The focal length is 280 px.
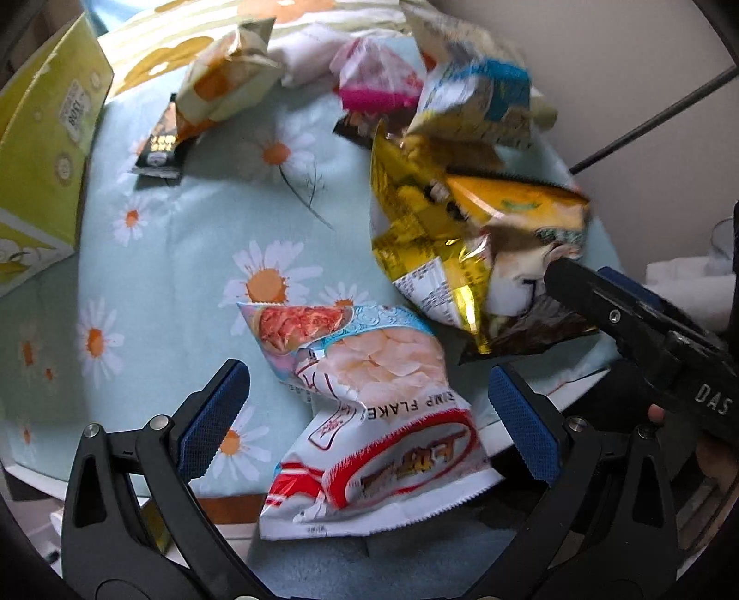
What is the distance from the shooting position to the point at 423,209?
0.130 metres

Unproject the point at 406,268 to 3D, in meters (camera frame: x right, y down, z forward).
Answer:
(0.018, -0.007, 0.141)

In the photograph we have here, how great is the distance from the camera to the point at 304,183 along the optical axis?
0.183m

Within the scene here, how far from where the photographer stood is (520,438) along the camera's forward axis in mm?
74

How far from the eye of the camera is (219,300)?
156 millimetres

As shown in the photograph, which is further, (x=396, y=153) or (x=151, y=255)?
(x=151, y=255)

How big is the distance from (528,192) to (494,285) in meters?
0.062

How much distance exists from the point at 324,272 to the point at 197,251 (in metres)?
0.086

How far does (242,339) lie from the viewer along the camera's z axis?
0.504 ft

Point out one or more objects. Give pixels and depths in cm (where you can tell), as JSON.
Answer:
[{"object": "yellow cardboard box", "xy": [42, 153]}, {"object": "small black packet", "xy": [160, 148], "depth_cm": 15.9}, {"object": "gold foil bag", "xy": [416, 222], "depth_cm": 13.4}, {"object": "daisy-print tablecloth", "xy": [185, 231], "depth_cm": 16.1}]

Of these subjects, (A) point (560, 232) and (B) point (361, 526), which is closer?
(B) point (361, 526)

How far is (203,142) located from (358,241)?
0.495ft

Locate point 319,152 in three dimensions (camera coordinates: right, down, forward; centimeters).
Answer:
(-3.6, -9.6, 19.2)

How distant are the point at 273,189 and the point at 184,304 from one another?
97 millimetres

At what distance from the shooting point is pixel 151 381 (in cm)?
13.6

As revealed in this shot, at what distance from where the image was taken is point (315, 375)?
9.8 centimetres

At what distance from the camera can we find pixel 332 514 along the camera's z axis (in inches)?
2.99
